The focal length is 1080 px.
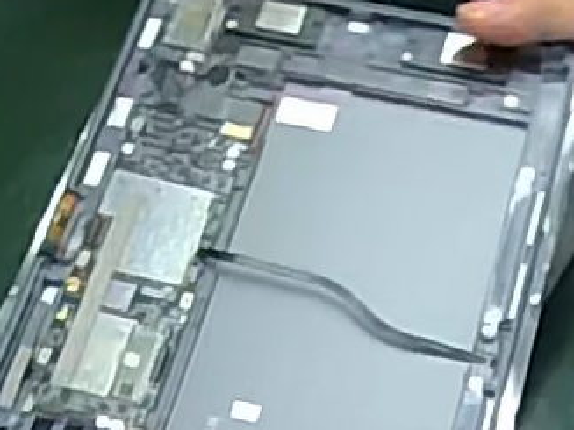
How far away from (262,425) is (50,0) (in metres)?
0.28

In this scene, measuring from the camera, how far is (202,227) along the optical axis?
39.0 centimetres

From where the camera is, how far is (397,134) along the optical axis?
0.41 meters

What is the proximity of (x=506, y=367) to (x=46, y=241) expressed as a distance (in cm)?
16.7

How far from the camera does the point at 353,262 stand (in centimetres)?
37.6

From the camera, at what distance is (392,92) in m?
0.41

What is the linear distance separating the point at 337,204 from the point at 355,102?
0.05 metres

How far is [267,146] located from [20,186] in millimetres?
140

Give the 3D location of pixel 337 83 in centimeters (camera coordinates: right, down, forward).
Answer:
(1.9, -4.9, 41.5)

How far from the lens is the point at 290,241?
0.38m

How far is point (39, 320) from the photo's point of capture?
376mm

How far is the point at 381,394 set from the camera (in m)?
0.36

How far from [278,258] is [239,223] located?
21 mm

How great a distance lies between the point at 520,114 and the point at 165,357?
156 mm

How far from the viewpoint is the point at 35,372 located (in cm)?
36.6

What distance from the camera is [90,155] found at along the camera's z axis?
1.340 ft

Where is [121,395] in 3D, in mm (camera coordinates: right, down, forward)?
(-56, 61, 360)

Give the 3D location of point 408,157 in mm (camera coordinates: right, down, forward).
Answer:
(44, -20, 397)
